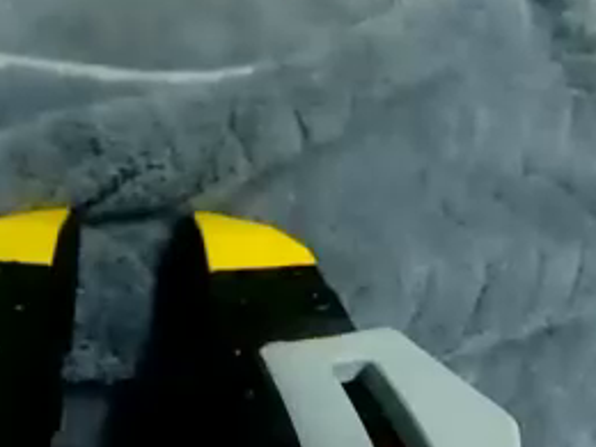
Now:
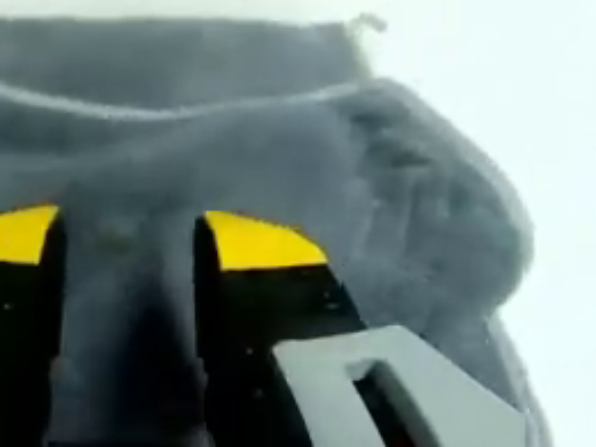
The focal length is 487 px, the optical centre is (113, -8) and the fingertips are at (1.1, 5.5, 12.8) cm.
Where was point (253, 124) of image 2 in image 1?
out of view
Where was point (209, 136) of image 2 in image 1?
[398, 11]
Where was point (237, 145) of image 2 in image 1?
[429, 19]
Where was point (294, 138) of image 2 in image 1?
[482, 13]
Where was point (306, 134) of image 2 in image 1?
[492, 9]
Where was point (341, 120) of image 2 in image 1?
out of view
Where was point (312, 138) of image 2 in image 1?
[499, 15]
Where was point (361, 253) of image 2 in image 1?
[565, 148]
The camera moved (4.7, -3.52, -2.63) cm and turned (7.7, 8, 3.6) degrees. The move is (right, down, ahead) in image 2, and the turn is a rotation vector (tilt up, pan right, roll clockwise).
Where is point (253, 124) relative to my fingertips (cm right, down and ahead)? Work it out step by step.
In image 1: out of view, so can't triangulate
Depth by eye ≈ 20.1 cm
Right of the camera ≈ 6.1 cm
Down from the camera ≈ 5.8 cm
From the fingertips = (right, down, depth) − fingertips = (6.1, 5.8, 20.1) − (1.1, 5.5, 12.8) = (5.0, 0.3, 7.3) cm
Between the fingers? no
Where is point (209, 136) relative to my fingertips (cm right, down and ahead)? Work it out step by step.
In image 1: (398, 11)
Lens distortion: too large to triangulate
Depth by eye ≈ 20.0 cm
Right of the camera ≈ 4.1 cm
Down from the camera ≈ 6.2 cm
From the fingertips = (right, down, depth) − fingertips = (4.1, 6.2, 20.0) − (1.1, 5.5, 12.8) = (3.0, 0.7, 7.2) cm
Between the fingers? no
